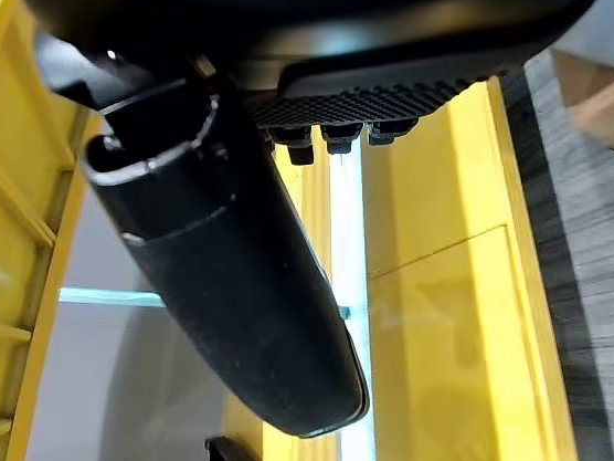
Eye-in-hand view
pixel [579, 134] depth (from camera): 0.703 meters.
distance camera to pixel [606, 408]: 0.566 meters.
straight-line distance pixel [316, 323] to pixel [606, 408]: 0.776 meters.
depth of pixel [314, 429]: 0.088 meters.
